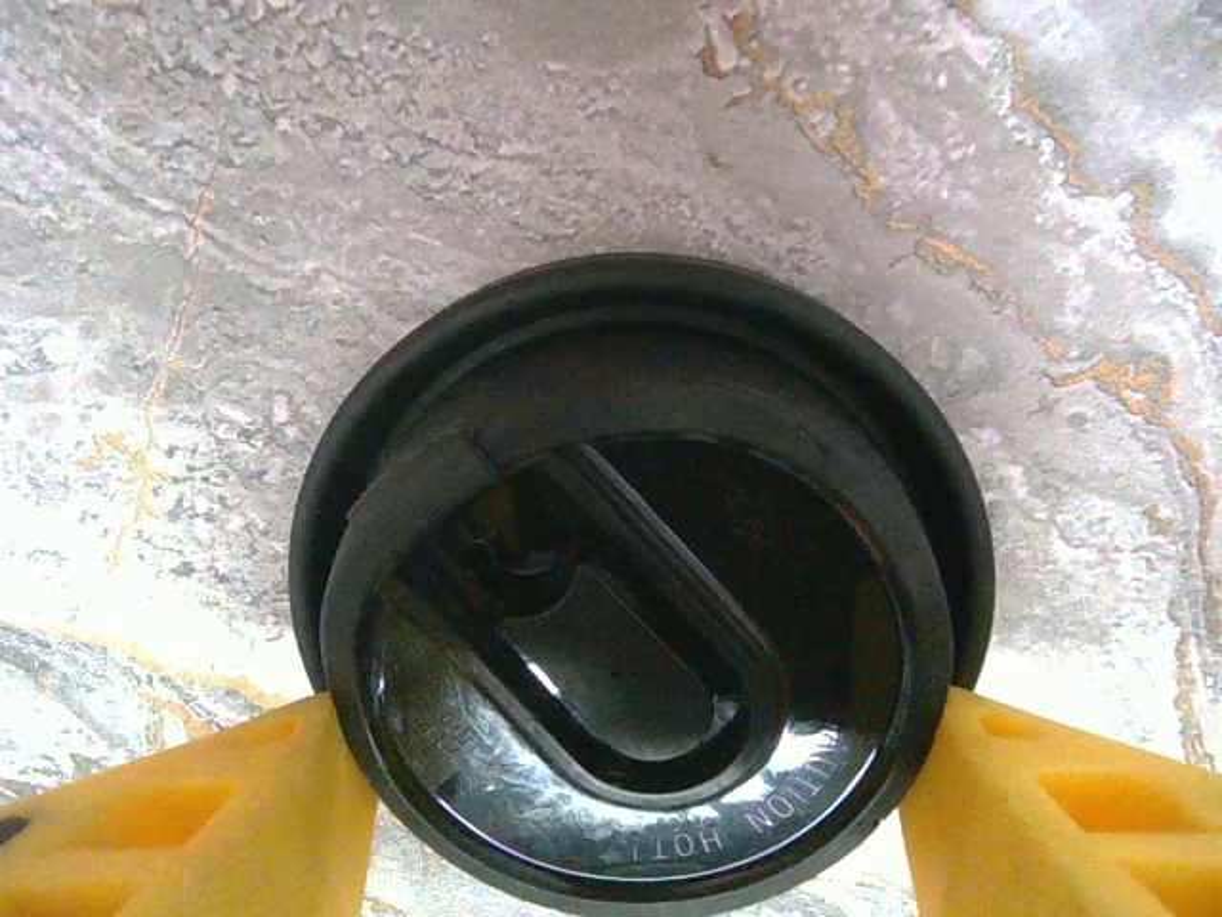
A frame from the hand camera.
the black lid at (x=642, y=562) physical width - 7.8 centimetres.
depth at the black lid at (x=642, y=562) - 8.0 centimetres.
